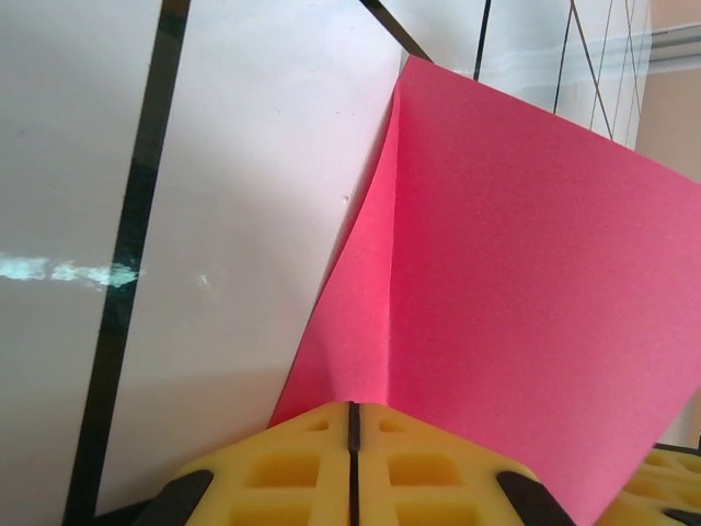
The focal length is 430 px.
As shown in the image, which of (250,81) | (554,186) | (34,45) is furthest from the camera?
(554,186)

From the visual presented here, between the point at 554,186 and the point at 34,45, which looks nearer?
the point at 34,45

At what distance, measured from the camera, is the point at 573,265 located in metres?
0.096

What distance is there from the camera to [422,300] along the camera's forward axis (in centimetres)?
10.9

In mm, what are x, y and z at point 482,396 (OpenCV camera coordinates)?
(32, 32, 104)

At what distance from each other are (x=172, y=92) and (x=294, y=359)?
2.12 inches

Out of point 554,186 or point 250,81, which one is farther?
point 554,186

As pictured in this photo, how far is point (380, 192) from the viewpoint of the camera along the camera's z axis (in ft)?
0.342

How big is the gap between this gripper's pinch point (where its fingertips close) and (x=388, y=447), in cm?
2.4

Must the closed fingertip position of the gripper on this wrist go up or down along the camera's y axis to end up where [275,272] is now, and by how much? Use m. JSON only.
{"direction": "up", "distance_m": 0.033}

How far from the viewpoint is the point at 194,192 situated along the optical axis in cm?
6.6

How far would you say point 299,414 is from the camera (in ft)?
0.299

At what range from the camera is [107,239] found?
5.7 cm

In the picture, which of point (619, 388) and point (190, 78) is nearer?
point (190, 78)

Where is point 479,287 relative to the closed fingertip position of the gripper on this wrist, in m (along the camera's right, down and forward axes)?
(0.030, -0.029, 0.009)

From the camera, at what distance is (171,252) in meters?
0.064

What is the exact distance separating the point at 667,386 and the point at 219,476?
3.89 inches

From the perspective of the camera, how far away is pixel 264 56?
73mm

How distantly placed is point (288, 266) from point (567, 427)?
75 millimetres

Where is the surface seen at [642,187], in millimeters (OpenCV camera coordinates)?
(62, -16, 91)

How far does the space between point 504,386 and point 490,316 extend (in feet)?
0.056

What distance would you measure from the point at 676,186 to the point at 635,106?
510 millimetres

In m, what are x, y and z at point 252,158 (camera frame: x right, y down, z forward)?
(-0.016, -0.018, 0.074)

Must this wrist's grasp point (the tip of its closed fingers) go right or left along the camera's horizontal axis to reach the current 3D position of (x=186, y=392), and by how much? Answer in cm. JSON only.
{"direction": "left", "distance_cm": 2.7}

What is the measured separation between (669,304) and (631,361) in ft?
0.050

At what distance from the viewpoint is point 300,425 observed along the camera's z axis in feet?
0.260

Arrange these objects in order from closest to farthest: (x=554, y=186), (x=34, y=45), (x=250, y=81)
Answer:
(x=34, y=45), (x=250, y=81), (x=554, y=186)
